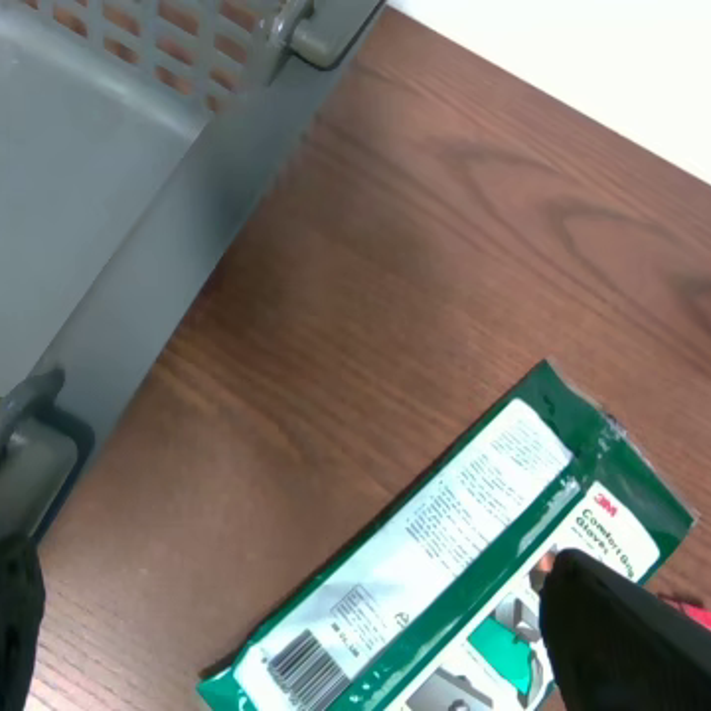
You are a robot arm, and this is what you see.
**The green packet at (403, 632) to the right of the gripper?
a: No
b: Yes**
b

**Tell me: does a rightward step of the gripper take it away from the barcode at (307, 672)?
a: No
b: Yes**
a

